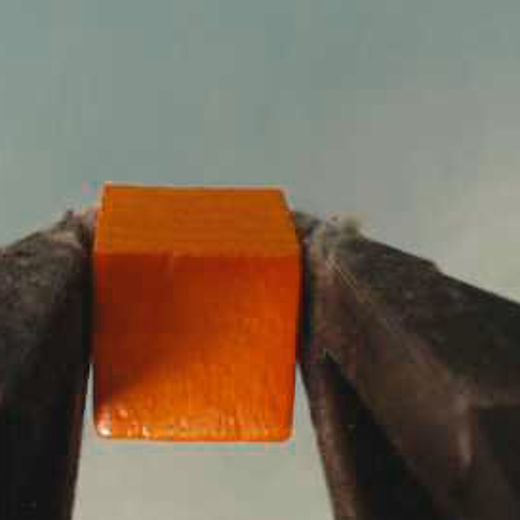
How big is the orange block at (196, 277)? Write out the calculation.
Actual size ≈ 2.8 cm
Endpoints: (192, 441), (199, 189)
Size in pixels = sqrt((199 - 192)^2 + (441 - 189)^2) = 252 px
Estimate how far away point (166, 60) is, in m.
0.31
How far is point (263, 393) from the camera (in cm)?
12.9
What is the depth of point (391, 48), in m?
0.31
